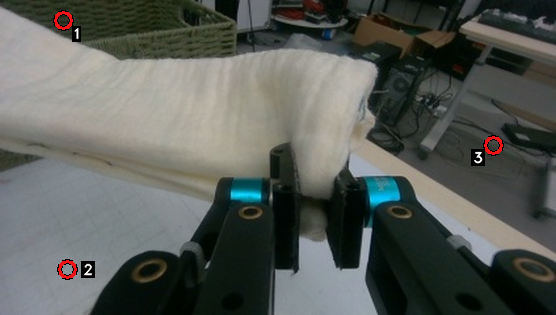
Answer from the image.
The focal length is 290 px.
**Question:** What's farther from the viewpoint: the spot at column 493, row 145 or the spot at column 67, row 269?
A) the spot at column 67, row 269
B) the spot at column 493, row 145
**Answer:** B) the spot at column 493, row 145

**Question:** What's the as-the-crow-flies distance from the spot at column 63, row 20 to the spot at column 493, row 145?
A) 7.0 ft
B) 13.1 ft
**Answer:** A) 7.0 ft

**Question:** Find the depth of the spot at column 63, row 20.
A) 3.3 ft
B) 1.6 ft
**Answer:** B) 1.6 ft

